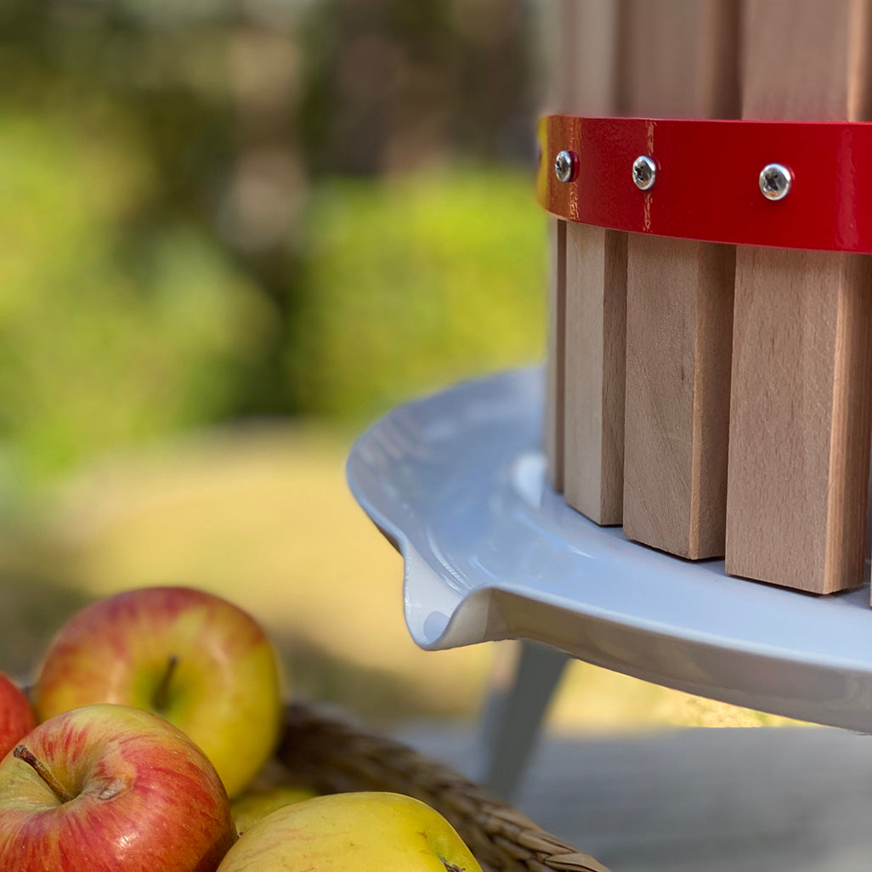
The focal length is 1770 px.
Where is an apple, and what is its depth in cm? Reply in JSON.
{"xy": [172, 672], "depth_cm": 58.0}
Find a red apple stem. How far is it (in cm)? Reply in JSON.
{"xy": [42, 772], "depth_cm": 49.0}
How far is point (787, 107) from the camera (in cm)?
45.3
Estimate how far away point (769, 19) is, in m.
0.45
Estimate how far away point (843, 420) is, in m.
0.46
